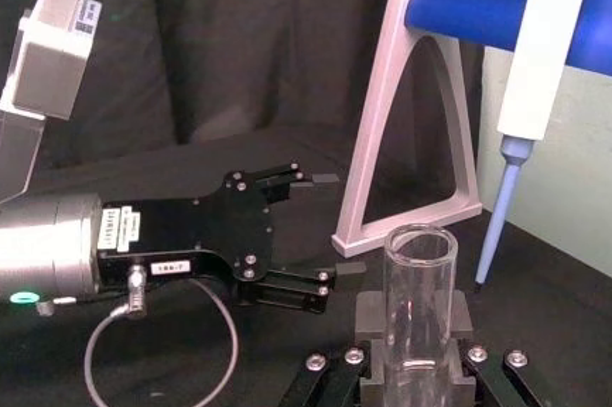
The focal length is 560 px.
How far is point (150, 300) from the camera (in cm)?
44.6
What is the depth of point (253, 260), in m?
0.316
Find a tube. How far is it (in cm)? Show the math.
Position in the image: (420, 250)
Edge pixels: (387, 322), (450, 325)
Size in the image = √((450 − 387)² + (325 − 322)²) = 63 px
Actual size ≈ 1.6 cm
Distance from the camera = focal length × actual size ÷ size in the image = 560 × 1.6 ÷ 63 = 14.2 cm
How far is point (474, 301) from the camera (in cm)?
45.7
